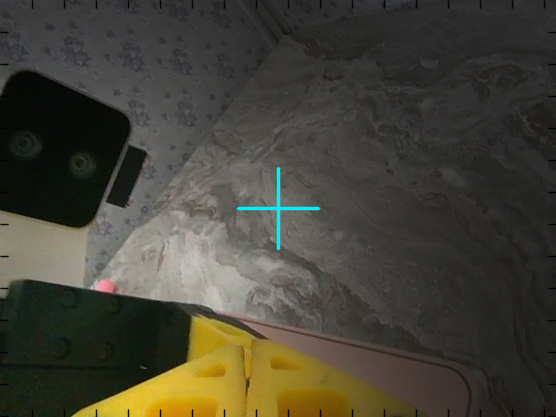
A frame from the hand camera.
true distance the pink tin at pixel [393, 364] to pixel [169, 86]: 0.605 m
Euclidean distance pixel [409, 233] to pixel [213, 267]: 0.228 m
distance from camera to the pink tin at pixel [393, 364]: 0.253 m
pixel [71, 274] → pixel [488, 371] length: 0.277 m
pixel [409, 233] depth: 0.405 m
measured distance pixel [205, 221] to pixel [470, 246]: 0.333 m
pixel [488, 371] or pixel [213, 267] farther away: Pixel [213, 267]
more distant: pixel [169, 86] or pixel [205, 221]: Pixel [169, 86]
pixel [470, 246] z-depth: 0.366 m
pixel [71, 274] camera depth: 0.127 m
